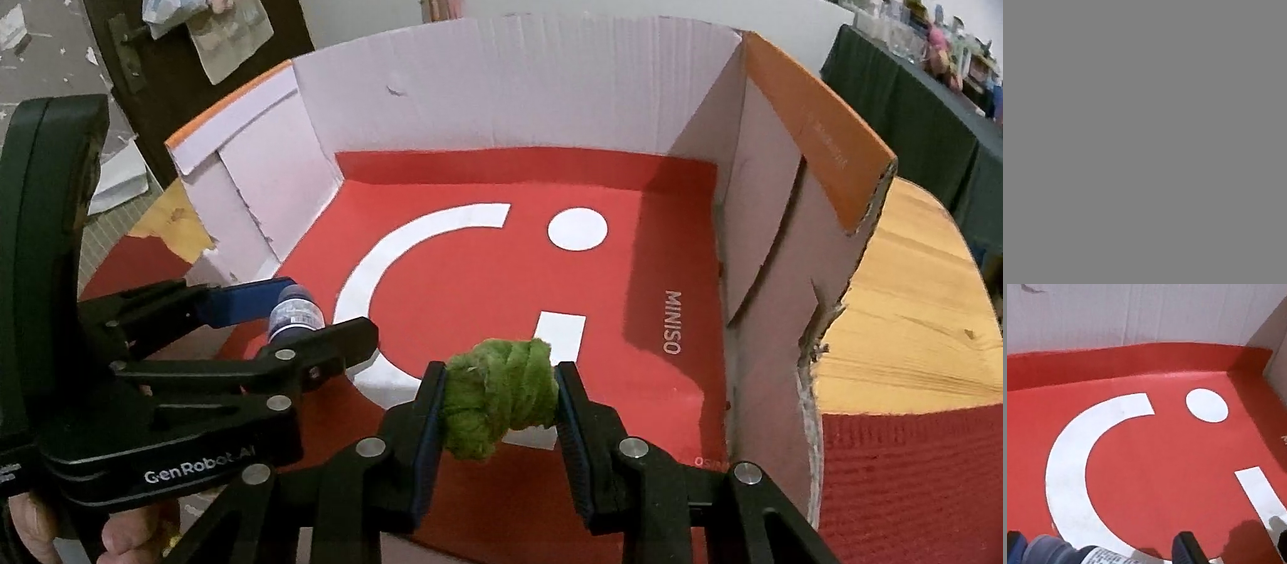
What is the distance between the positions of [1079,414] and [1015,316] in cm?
7.3

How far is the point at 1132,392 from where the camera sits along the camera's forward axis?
208 millimetres

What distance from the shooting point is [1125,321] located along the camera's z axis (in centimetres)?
19.1

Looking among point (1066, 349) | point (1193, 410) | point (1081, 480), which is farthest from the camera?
point (1193, 410)

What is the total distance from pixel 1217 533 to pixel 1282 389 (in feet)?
0.501

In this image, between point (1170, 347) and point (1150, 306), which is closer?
point (1150, 306)

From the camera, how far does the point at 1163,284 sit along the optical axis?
18.1 centimetres

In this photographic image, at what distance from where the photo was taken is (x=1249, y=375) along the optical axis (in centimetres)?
25.1

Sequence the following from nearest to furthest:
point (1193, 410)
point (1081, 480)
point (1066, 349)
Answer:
1. point (1081, 480)
2. point (1066, 349)
3. point (1193, 410)

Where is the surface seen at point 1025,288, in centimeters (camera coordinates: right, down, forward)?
(-6.6, -8.1, 15.2)

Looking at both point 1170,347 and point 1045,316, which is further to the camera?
point 1170,347

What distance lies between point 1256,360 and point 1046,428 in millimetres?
178

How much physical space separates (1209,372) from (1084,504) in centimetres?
14.9

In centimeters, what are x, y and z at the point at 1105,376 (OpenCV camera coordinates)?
(-2.8, -3.3, 20.9)

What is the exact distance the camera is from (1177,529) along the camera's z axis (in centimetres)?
14.4

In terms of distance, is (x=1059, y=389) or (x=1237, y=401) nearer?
(x=1059, y=389)

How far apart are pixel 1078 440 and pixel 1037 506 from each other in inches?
1.88

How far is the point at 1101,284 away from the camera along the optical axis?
0.168 meters

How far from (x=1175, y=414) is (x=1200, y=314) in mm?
74

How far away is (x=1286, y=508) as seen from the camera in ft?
0.546

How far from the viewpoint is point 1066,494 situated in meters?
0.143

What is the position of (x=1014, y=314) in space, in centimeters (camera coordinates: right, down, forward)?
(-7.6, -6.7, 15.9)

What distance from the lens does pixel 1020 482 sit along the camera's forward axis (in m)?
0.142
